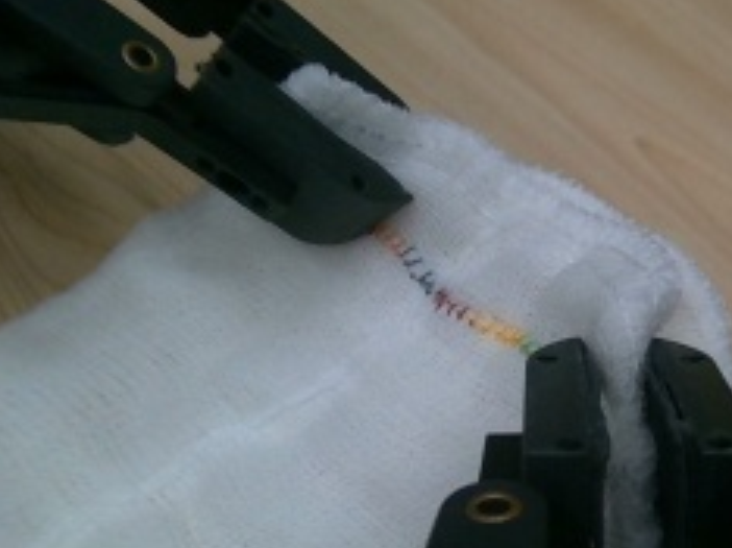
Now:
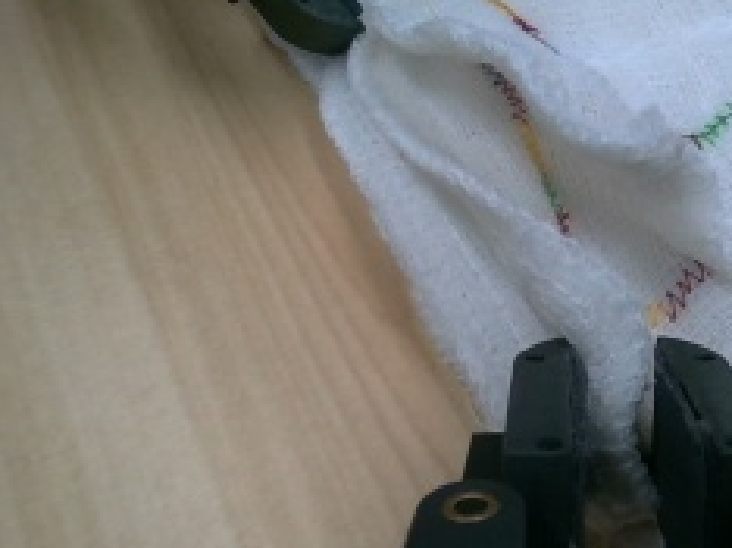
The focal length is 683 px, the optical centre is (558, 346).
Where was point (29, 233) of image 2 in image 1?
out of view
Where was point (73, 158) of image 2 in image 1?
out of view
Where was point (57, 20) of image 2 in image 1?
out of view
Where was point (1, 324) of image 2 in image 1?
out of view
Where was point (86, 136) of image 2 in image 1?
out of view
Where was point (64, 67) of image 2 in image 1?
out of view
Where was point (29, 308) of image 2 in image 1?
out of view
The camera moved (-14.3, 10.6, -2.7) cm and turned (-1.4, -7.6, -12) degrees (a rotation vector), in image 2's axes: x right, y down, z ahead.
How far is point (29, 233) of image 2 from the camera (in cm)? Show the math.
In image 1: out of view, so can't triangulate
Depth by eye: about 12.8 cm
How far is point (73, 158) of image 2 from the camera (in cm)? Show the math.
In image 1: out of view, so can't triangulate
Depth by eye: about 13.6 cm
